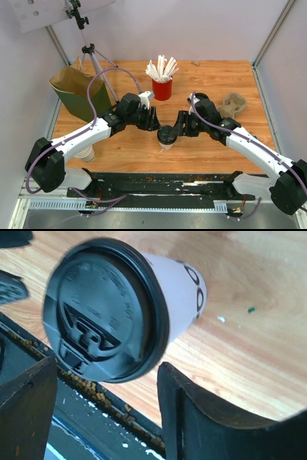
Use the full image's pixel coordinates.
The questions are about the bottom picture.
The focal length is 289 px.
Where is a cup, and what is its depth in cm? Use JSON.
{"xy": [108, 318], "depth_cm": 16.5}
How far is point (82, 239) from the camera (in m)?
0.317
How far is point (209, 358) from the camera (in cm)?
26.0
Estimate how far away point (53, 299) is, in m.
0.185
